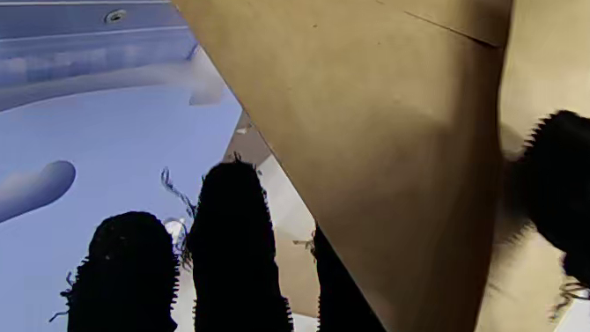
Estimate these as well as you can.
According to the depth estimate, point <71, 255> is thirteen inches from the camera.
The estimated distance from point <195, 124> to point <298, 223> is nine inches.
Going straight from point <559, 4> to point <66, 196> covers eleven inches.
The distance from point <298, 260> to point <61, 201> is eleven inches.
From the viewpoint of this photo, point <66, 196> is twelve inches away.
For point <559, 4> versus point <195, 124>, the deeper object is point <195, 124>.
